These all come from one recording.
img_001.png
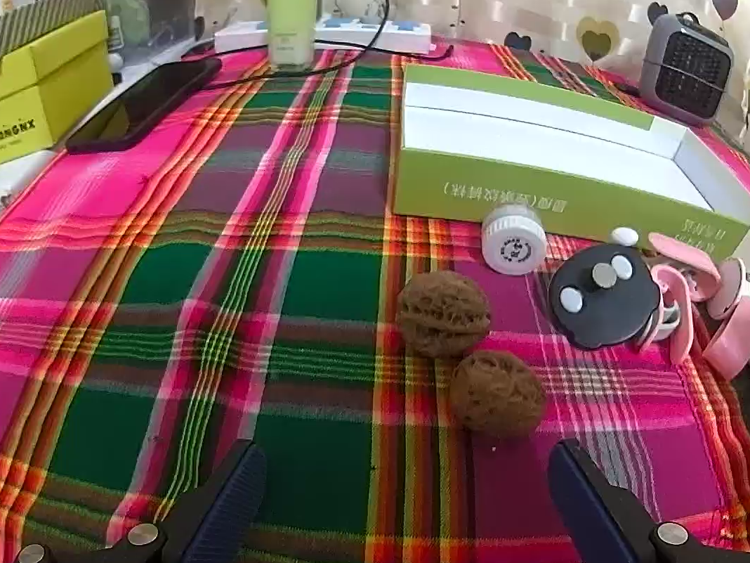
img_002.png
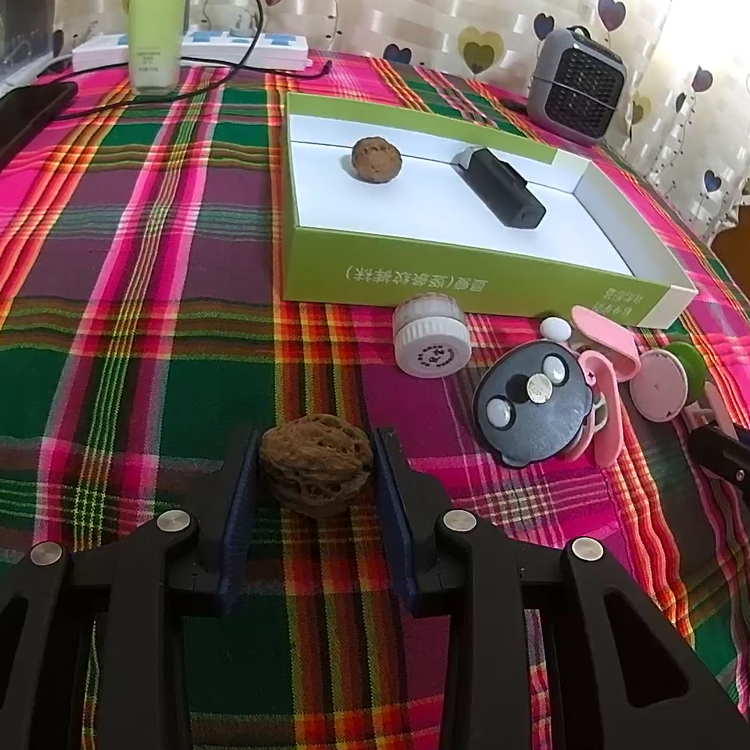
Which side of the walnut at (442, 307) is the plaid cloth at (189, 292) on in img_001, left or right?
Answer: left
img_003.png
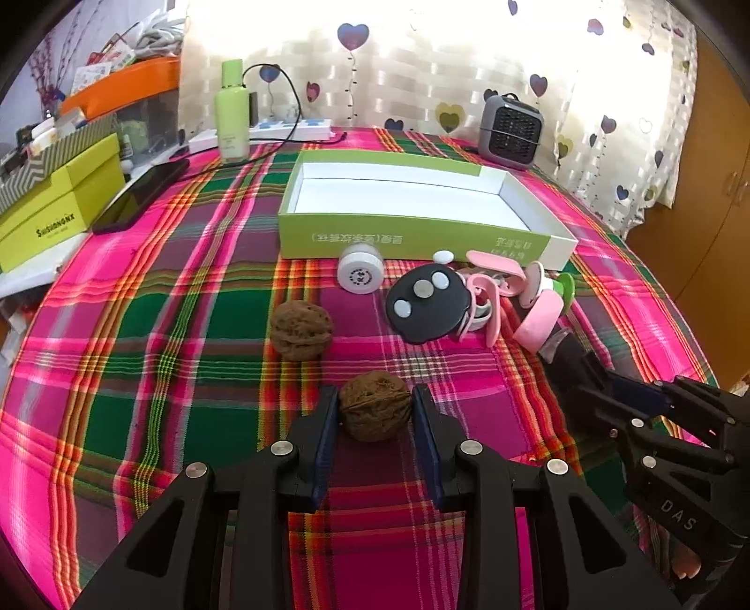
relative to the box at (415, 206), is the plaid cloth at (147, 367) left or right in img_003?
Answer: left
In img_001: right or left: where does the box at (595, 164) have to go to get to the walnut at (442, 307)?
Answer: left
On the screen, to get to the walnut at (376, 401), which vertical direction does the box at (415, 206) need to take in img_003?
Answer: down
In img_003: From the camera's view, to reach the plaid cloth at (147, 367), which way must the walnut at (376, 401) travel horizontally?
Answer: left
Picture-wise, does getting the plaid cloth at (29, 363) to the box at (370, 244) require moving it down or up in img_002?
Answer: up
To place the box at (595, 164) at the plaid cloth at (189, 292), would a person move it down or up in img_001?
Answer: down
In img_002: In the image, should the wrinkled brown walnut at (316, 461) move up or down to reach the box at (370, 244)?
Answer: up
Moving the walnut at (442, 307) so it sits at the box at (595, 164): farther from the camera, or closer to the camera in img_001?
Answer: farther
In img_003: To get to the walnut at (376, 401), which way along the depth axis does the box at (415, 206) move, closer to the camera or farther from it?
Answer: closer
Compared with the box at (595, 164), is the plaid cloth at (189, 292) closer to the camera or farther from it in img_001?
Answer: closer
